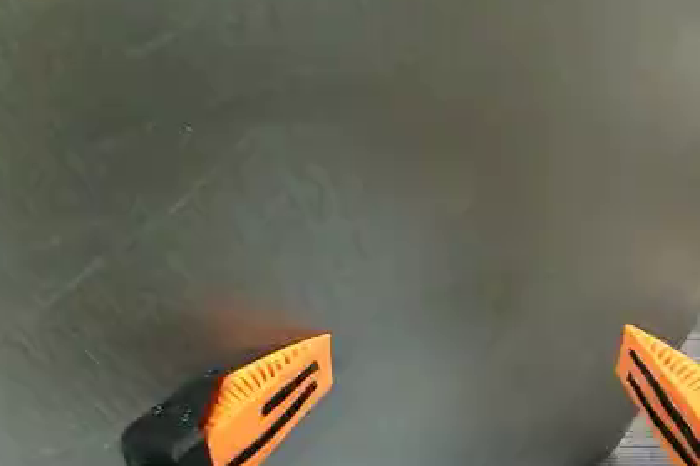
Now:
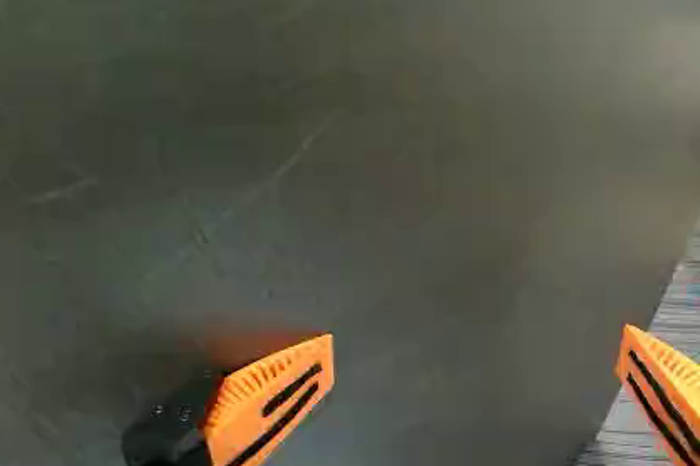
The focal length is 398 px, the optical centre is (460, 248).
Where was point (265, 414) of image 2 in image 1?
on the gripper
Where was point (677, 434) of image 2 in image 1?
on the gripper
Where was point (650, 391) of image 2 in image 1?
on the gripper
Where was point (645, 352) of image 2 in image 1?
on the gripper
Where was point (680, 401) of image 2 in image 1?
on the gripper
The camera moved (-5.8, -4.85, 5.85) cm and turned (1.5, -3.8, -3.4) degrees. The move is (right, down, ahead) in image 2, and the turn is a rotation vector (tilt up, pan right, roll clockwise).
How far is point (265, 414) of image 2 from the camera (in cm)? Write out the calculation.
In image 1: it moves with the camera, so can't triangulate
Depth by eye ≈ 14.0 cm
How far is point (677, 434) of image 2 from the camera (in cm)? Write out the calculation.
In image 1: it moves with the camera, so can't triangulate
Depth by eye ≈ 13.2 cm
